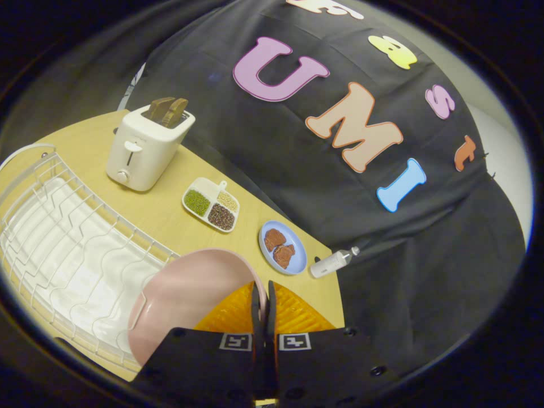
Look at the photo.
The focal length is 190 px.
> distance camera the small white bottle near 332,262
Round it.
57 centimetres.
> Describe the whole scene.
A wide, round fisheye view shows a yellowish tabletop with a white toaster, a white wire rack, a pink round dish, a divided dish of small items, a blue plate with brown pieces on it and a small whitish bottle. A black gripper with orange fingers comes in from the bottom. Behind the table hangs a dark cloth decorated with large colorful letters.
> Tell me how far into the scene the wooden worktop near 165,209 sits, measured from the camera. Round it.
40 centimetres.
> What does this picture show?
A robot-style gripper reaches over a yellowish table holding a toaster, a dish rack, plates and a divided dish, in front of a dark cloth with colorful letters.
> Depth to the spot at 136,298, please. Round it.
20 centimetres.
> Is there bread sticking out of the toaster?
Yes, browned slices are sticking out of the top.
> In the actual world, the white toaster near 146,148 is how far from the spot at 224,236? Round it.
32 centimetres.
